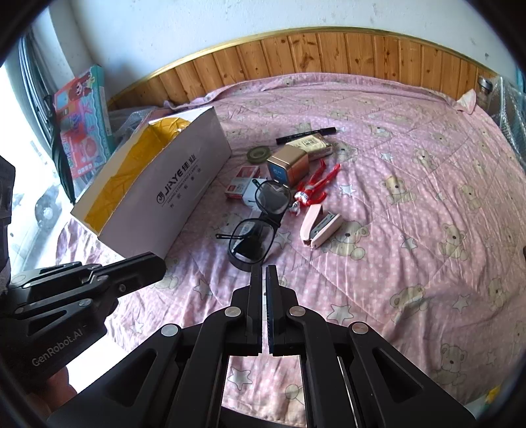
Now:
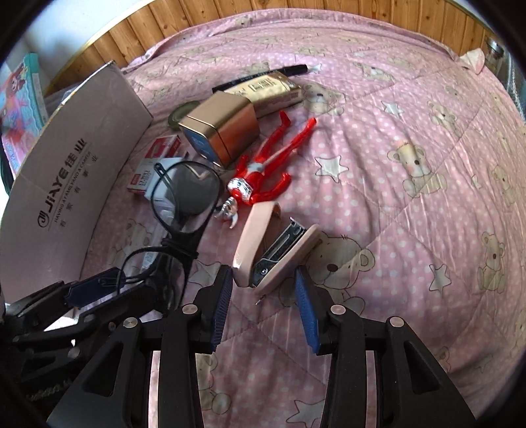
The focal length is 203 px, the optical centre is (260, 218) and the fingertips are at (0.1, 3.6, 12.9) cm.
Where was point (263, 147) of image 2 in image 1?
[312, 178]
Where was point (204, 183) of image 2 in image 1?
[279, 194]
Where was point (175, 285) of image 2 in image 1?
[262, 244]
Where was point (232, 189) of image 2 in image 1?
[297, 197]
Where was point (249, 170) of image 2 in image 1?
[305, 188]
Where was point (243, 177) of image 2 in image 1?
[303, 191]
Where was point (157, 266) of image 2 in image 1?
[253, 233]
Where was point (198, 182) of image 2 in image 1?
[275, 193]
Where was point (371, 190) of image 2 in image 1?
[367, 201]
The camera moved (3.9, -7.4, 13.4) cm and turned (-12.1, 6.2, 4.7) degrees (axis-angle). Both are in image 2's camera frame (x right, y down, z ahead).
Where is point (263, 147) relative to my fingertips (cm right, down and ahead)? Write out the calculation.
In image 1: (312, 178)
Lens distortion: too large to triangulate
Estimated depth ≈ 16.7 cm
Right of the camera ≈ 0.2 cm
Down from the camera ≈ -6.0 cm
Offset = (right, down, depth) - fingertips = (0.2, -6.0, 16.7) - (0.1, 3.6, 12.9) = (0.1, -9.6, 3.8) cm
Is that point where the fingertips would close? no
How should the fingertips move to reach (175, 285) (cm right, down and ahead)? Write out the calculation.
In image 1: (262, 244)
Lens distortion: too large to triangulate
Estimated depth ≈ 14.1 cm
Right of the camera ≈ -6.6 cm
Down from the camera ≈ 5.2 cm
Offset = (right, down, depth) - fingertips = (-6.6, 5.2, 14.1) - (0.1, 3.6, 12.9) = (-6.7, 1.6, 1.2) cm
Is that point where the fingertips would close? no
